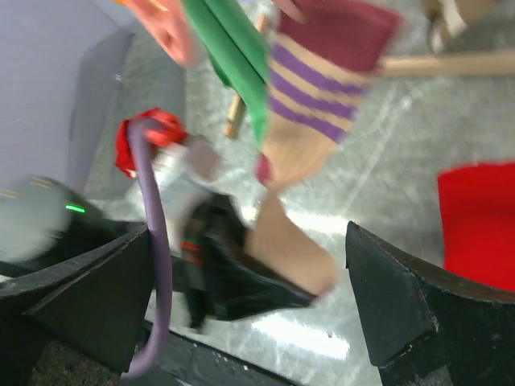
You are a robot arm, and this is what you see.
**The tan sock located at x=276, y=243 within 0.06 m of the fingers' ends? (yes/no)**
no

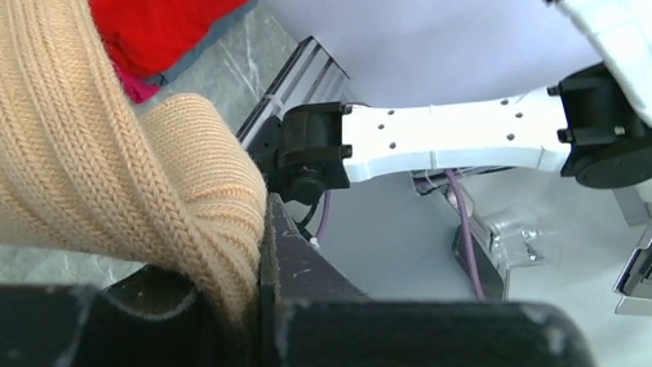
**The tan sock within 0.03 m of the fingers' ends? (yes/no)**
no

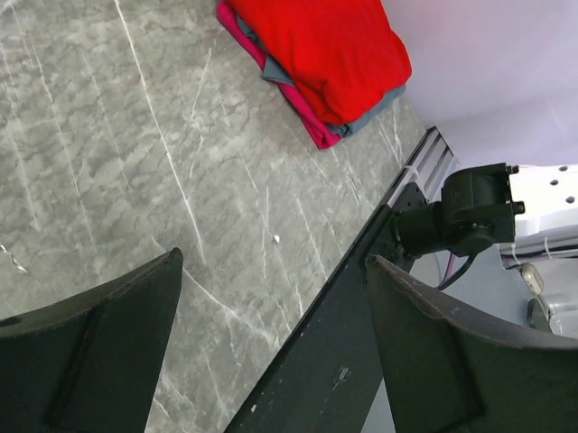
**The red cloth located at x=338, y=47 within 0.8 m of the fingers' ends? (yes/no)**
yes

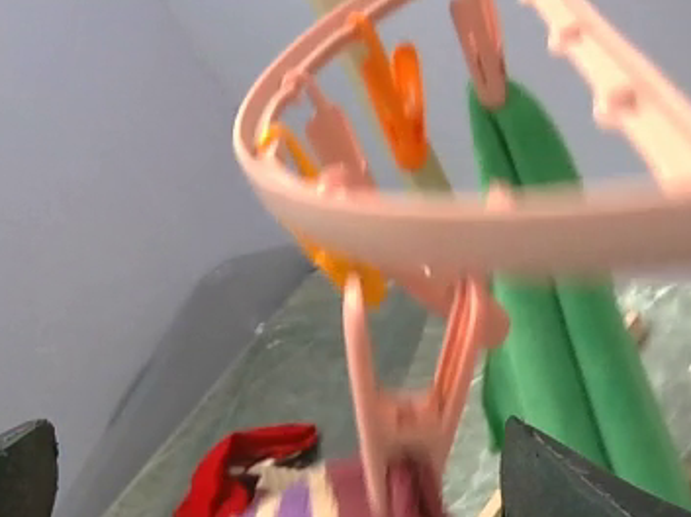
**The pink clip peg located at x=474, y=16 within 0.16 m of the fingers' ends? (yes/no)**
no

